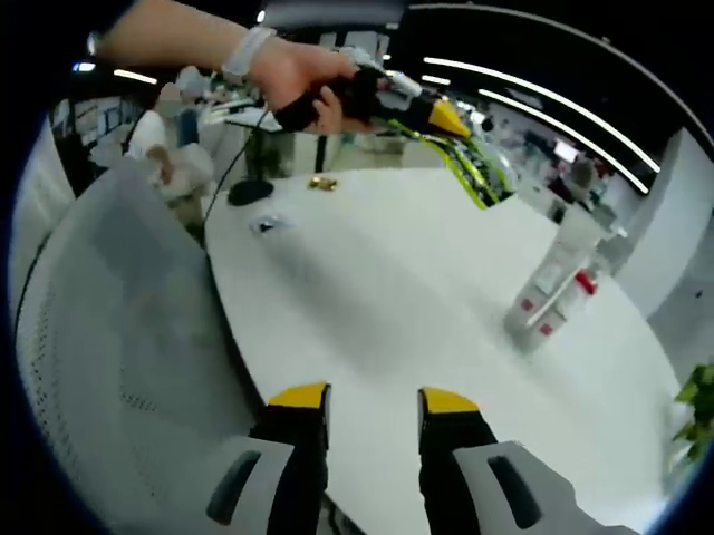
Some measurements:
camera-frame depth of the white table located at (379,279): 0.319 m
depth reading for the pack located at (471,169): 0.185 m
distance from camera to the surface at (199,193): 1.088 m
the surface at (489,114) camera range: 3.705 m
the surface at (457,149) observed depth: 0.185 m
